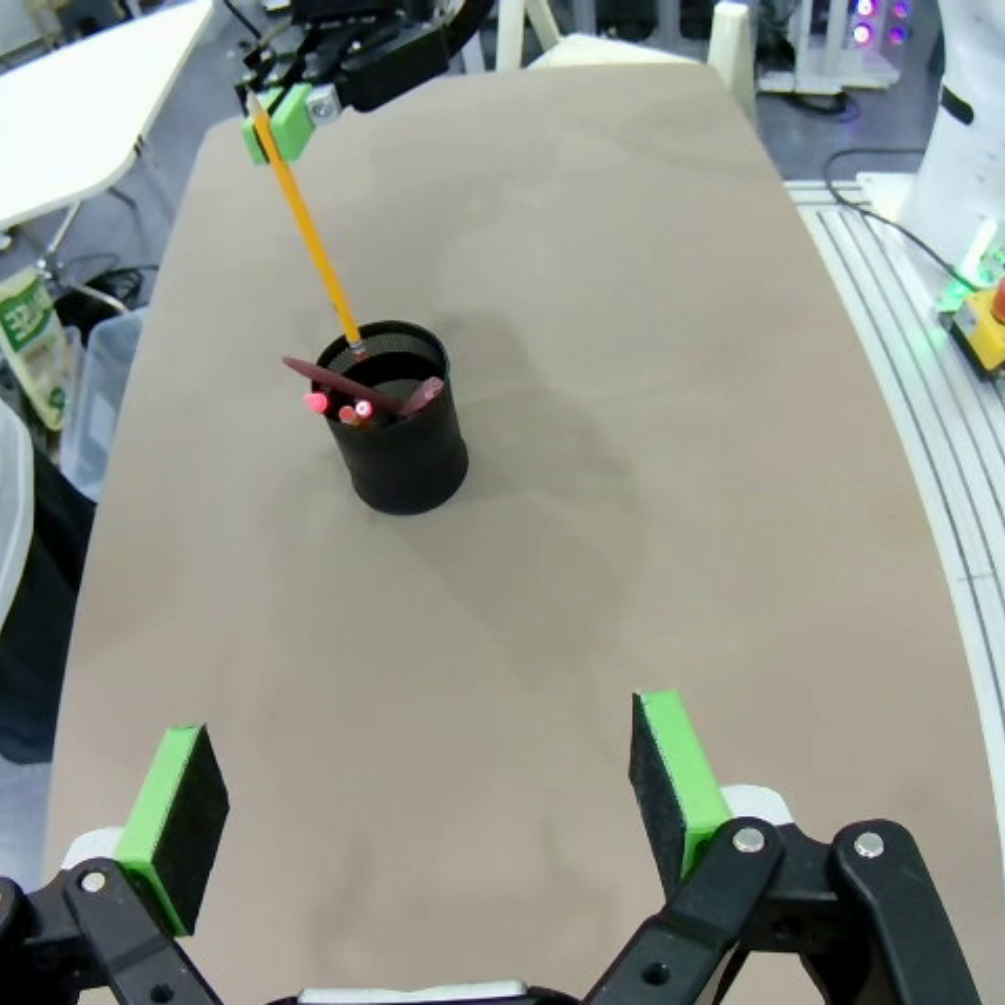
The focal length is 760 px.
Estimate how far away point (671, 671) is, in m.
0.424
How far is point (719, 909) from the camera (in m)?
0.082
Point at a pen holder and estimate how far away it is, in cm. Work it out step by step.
Location: (403, 459)
Endpoints: (361, 328), (435, 506)
Size in the image = √((435 - 361)² + (506 - 328)²) = 193 px
Actual size ≈ 12.5 cm
Distance from the camera = focal length × actual size / size in the image = 760 × 12.5 / 193 = 49.2 cm
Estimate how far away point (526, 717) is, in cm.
42.8
